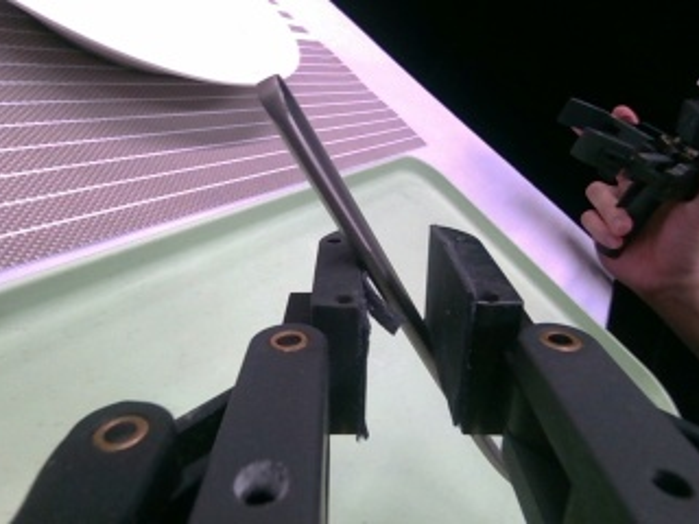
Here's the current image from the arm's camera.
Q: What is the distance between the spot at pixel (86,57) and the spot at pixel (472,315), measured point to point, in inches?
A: 9.9 inches
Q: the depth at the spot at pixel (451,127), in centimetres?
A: 52.7 centimetres
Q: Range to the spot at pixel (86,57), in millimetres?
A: 241 millimetres
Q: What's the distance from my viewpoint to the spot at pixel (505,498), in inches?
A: 7.9 inches
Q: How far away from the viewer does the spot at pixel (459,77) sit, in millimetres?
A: 1125 millimetres
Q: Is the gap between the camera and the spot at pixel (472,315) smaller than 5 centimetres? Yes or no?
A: no
